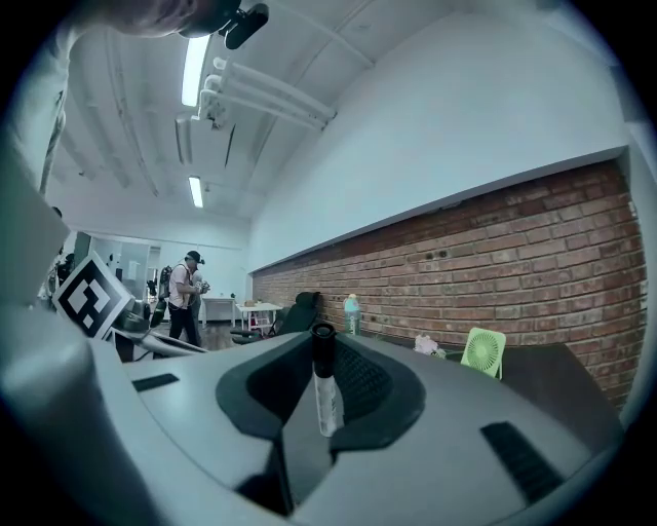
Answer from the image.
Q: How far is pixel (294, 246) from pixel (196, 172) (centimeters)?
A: My estimate is 236.5 cm.
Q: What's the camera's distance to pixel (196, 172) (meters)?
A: It's 2.014 m away.
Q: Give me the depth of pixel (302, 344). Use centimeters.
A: It's about 9.2 cm away.
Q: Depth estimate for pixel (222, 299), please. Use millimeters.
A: Around 3665 mm.
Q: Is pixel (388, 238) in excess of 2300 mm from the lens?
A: no
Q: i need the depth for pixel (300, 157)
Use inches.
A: 76.1 in from the camera.
